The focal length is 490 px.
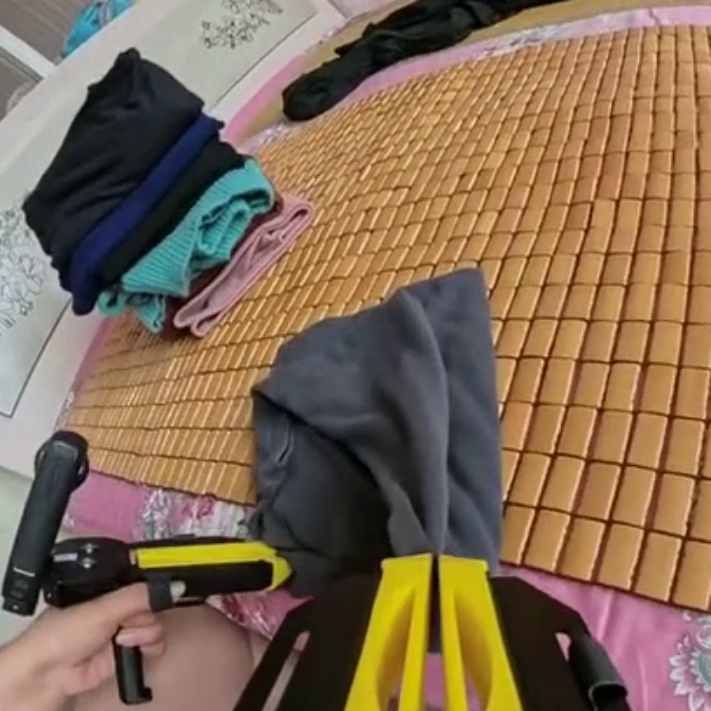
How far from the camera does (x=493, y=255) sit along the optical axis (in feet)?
1.55

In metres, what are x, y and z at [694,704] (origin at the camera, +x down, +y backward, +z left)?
(0.169, -0.169, -0.182)

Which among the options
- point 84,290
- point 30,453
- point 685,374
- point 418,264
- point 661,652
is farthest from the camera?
point 30,453

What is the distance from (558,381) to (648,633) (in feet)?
0.62

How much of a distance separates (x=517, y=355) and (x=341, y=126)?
2.475 feet

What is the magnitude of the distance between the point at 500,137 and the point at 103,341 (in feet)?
3.03

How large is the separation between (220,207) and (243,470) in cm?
35.7

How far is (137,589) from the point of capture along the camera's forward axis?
0.28m

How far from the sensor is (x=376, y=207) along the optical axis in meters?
0.66

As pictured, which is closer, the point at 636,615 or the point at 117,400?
the point at 636,615

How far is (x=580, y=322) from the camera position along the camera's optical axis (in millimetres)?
367

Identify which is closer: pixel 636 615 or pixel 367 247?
pixel 636 615

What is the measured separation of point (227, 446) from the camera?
540 mm

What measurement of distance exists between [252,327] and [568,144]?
0.44m

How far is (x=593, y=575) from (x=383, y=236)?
1.523 ft

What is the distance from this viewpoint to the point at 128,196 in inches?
26.61

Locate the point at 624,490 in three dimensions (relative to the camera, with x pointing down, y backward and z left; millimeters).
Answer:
(73, -266, -166)

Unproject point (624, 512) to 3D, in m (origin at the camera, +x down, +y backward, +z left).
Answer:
(0.085, -0.257, -0.164)

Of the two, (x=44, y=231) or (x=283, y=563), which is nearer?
(x=283, y=563)

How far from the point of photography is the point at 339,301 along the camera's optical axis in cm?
56.7

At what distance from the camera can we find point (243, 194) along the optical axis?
0.67 m

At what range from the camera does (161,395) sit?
28.90 inches

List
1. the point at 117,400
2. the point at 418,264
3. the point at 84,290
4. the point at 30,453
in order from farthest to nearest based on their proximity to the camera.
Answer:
1. the point at 30,453
2. the point at 117,400
3. the point at 84,290
4. the point at 418,264
